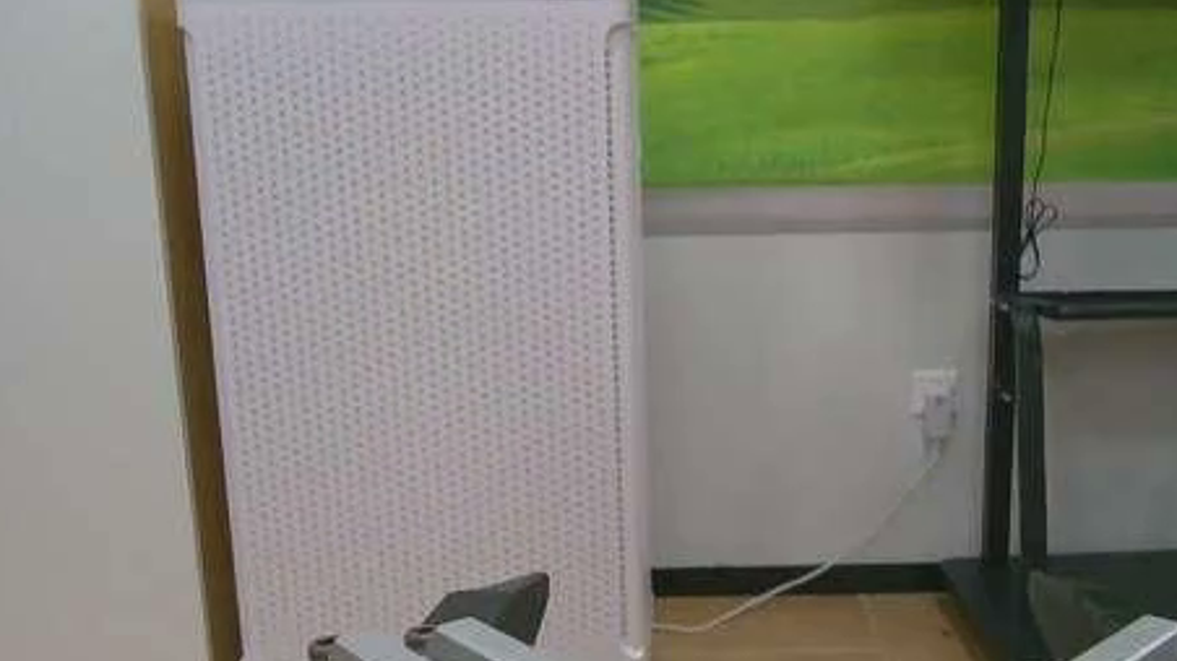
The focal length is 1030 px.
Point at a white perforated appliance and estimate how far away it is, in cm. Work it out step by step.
Pixel: (410, 318)
Opposite edges: (215, 344), (640, 303)
Span in the image = √((640 − 215)² + (344 − 303)²) = 427 px
Physical span ≈ 55.7 cm
Distance from the camera = focal length × physical span ÷ span in the image = 1030 × 55.7 ÷ 427 = 134.4 cm
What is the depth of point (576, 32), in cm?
128.3
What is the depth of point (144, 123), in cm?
131.0
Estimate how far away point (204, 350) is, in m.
1.410
